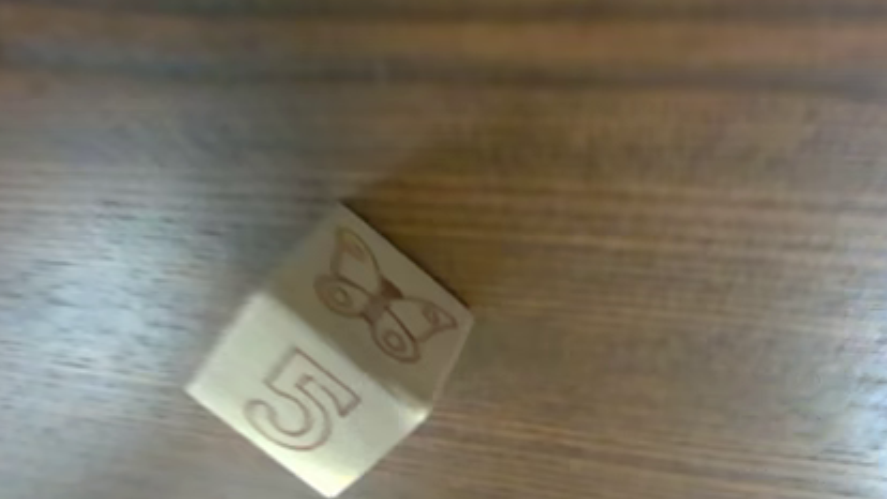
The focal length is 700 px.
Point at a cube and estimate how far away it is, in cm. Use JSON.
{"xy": [326, 369], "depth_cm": 10.4}
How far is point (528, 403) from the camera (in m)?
0.133
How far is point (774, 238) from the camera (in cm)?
10.4
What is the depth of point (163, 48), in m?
0.115
